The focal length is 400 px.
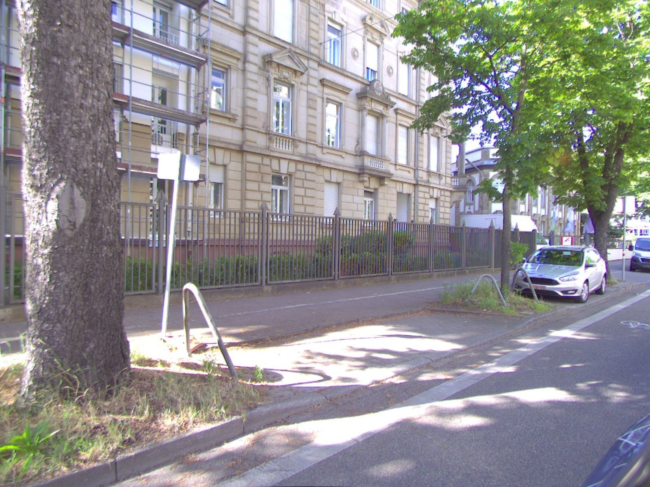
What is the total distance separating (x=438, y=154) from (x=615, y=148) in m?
11.6

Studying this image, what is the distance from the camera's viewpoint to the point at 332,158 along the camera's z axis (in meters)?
19.6

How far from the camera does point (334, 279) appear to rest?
1137 centimetres

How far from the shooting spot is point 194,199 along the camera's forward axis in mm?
14612

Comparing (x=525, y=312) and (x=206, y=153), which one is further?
(x=206, y=153)

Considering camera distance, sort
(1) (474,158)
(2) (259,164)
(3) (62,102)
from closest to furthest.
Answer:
(3) (62,102) < (2) (259,164) < (1) (474,158)

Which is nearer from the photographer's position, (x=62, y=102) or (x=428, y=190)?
(x=62, y=102)

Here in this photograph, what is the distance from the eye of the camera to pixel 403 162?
23697mm

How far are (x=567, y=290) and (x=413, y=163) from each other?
14.8 m

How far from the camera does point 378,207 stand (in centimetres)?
2233

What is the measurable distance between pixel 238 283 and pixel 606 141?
14.9 meters

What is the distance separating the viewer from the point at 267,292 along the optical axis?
962cm

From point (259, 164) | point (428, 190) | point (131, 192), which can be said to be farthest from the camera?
point (428, 190)

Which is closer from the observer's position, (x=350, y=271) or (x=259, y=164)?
(x=350, y=271)

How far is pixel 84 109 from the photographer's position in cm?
298

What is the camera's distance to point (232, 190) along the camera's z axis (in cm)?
1574

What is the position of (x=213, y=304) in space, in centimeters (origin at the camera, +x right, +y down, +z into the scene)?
(-226, 118, 806)

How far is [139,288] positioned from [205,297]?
1.33 m

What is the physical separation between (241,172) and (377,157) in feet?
27.3

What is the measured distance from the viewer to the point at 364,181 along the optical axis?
2138 centimetres

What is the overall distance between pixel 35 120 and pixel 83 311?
4.97 meters

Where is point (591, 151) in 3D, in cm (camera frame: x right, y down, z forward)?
(1053, -351, 1640)

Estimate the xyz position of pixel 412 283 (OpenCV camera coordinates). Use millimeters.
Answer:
(2744, 1200, 12898)
